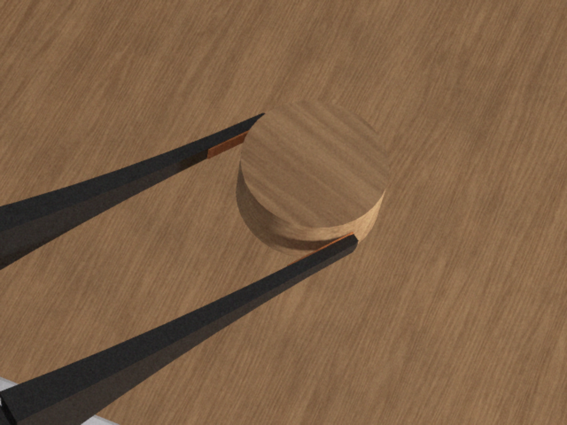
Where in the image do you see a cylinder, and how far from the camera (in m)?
(310,176), 0.497 m

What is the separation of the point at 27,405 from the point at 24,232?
63 mm

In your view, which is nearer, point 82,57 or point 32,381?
point 32,381

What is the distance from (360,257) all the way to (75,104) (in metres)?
0.370

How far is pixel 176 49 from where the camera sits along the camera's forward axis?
176.7 cm

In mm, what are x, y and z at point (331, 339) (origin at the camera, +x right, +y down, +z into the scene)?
(48, 127, 1574)

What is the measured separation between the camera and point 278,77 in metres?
1.736

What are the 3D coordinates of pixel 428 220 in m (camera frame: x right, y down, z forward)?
(0.149, 0.009, 1.632)

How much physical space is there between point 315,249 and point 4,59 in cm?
133.2

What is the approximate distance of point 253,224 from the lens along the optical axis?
1.651ft

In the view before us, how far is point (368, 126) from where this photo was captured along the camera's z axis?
509 millimetres

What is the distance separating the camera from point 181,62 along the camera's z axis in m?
1.757

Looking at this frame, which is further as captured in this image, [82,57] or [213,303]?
[82,57]

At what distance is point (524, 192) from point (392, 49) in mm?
231

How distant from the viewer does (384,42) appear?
174.8 centimetres

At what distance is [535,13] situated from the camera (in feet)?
5.743

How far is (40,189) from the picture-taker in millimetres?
1690

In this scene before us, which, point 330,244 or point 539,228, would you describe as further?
point 539,228
